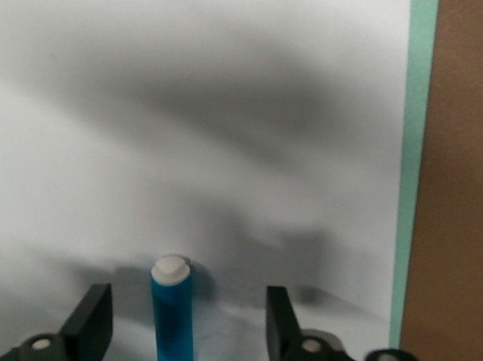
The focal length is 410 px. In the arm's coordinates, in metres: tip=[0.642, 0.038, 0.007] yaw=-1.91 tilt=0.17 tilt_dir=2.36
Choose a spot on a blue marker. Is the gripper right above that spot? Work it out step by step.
Blue marker: pixel (174, 348)
Going straight down, the gripper lands at: (192, 307)
Offset right in the picture ≈ -0.006 m
Offset up in the picture ≈ -0.015 m
Picture right, in the arm's axes = (cos(yaw), sin(yaw)) = (cos(-1.91), sin(-1.91)) = (-0.333, -0.943)
Picture up, in the arm's axes = (-sin(yaw), cos(yaw)) = (0.943, -0.333)
Move = offset right × picture right + offset up × picture up = -0.006 × (-0.333, -0.943) + (-0.015) × (0.943, -0.333) = (-0.012, 0.011) m
Goal = tip + move = (0.642, 0.038) + (-0.012, 0.011) = (0.630, 0.049) m
Length of the move = √((-0.012)² + 0.011²) = 0.016 m
Lined up (within 0.02 m)? 0.016 < 0.02, so yes
